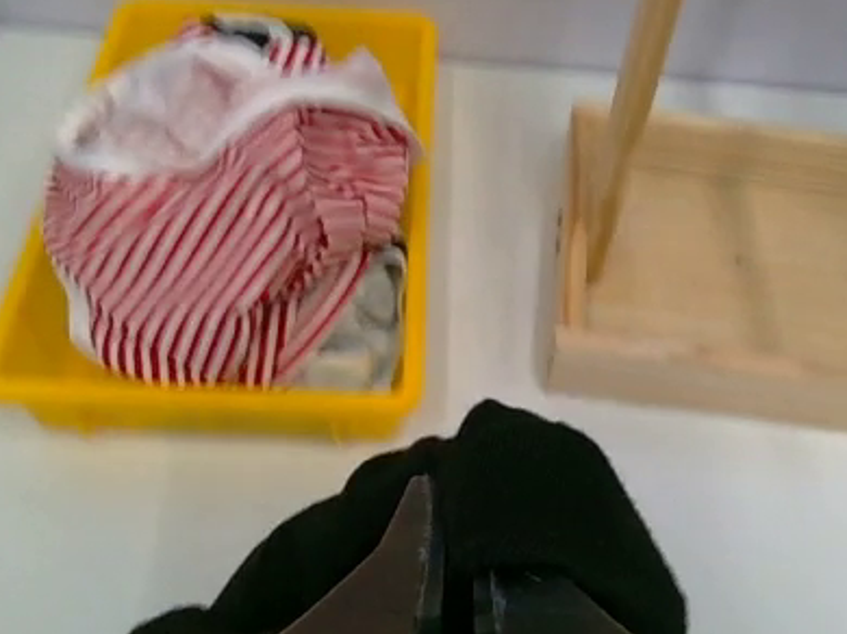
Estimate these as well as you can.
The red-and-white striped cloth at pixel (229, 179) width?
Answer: 19 centimetres
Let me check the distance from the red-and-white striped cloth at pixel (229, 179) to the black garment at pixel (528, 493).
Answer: 38 centimetres
